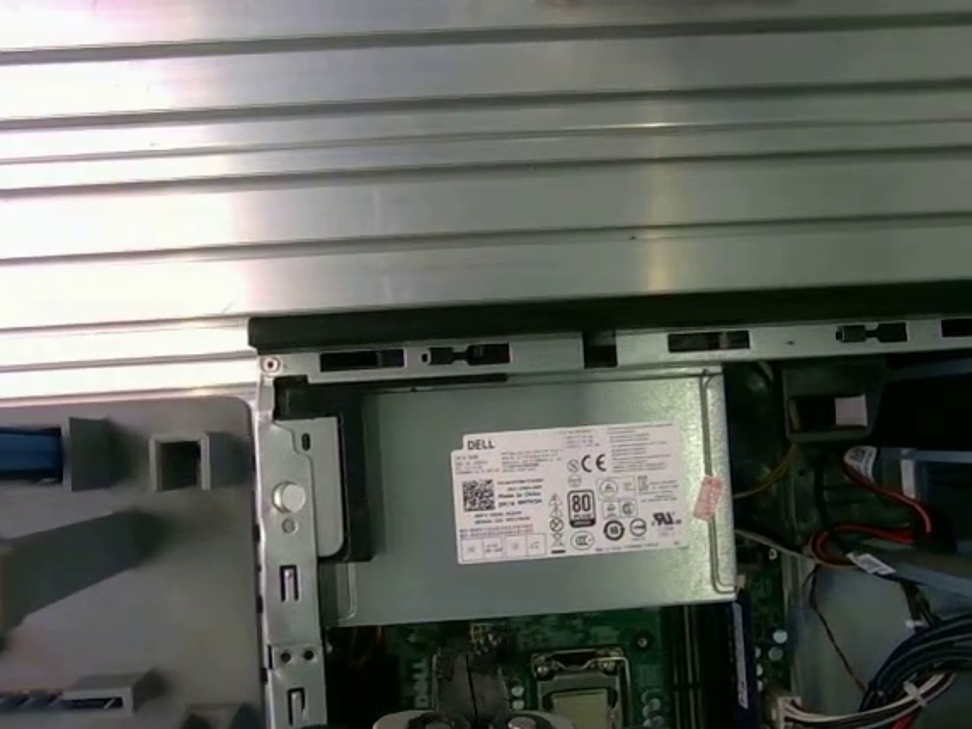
I'm curious how long the white sticker seen at column 584, row 489 is. No need to be exact.
Answer: Approx. 76 mm.
how wide is the white sticker seen at column 584, row 489, more than 20 mm?
Answer: Yep.
